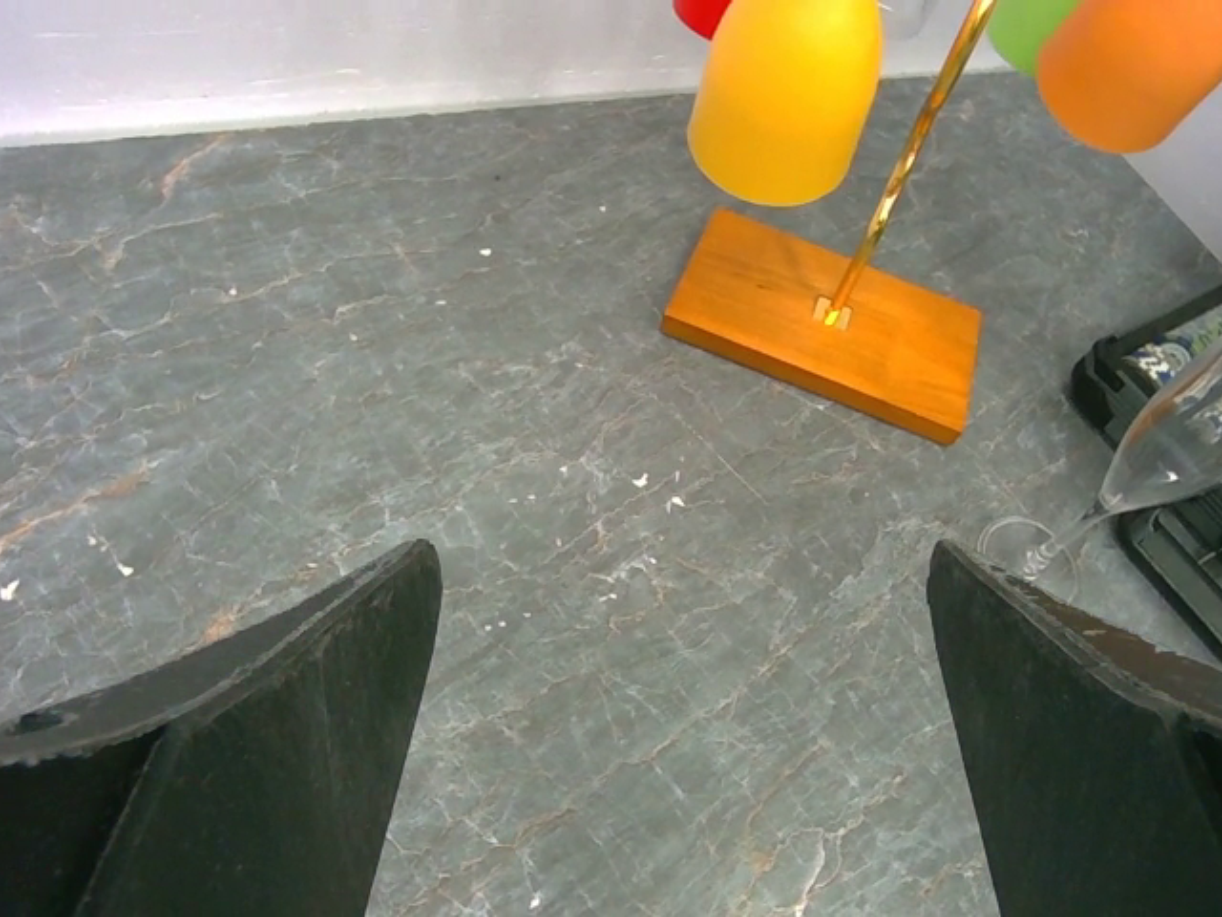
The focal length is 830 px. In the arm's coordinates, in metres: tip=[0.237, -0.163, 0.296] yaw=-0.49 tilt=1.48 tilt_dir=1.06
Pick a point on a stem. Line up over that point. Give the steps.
Stem: at (1039, 558)
Going straight down, the gripper lands at: (571, 843)
Error right in the image ≈ 0.283 m
Error up in the image ≈ 0.173 m
Image right, in the arm's axes = (cos(yaw), sin(yaw)) = (cos(-0.49), sin(-0.49)) = (0.882, -0.471)
Image up, in the arm's axes = (-sin(yaw), cos(yaw)) = (0.471, 0.882)
Move = error right × image right + error up × image up = 0.283 × (0.882, -0.471) + 0.173 × (0.471, 0.882) = (0.331, 0.019) m
New position = tip + move = (0.237, -0.163) + (0.331, 0.019) = (0.568, -0.144) m
Length of the move = √(0.331² + 0.019²) = 0.332 m
Already lined up (within 0.02 m)? 0.332 ≥ 0.02, so no
